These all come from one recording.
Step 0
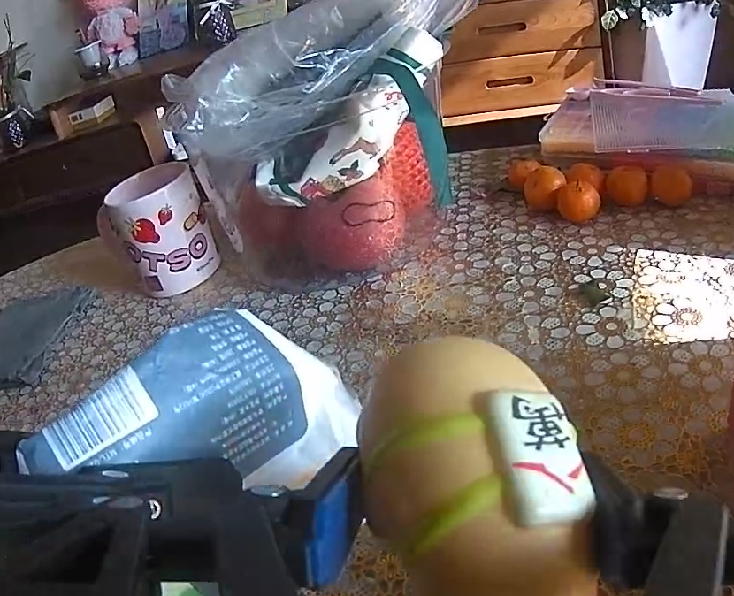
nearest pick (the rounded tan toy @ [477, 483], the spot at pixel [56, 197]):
rounded tan toy @ [477, 483]
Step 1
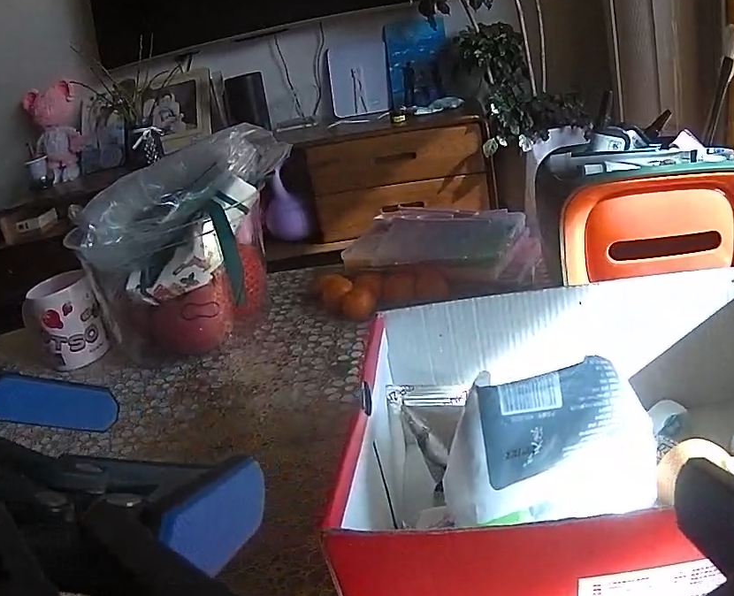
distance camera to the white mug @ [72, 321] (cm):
70.5
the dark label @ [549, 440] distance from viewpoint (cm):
28.8
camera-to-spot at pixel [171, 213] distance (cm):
65.8
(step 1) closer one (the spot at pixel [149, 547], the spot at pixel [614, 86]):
spot at pixel [149, 547]
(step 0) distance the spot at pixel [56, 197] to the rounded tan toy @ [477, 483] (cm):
227.5
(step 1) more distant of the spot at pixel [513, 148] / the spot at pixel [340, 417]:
spot at pixel [513, 148]
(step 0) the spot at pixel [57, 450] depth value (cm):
15.2
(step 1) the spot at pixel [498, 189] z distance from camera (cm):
187.9
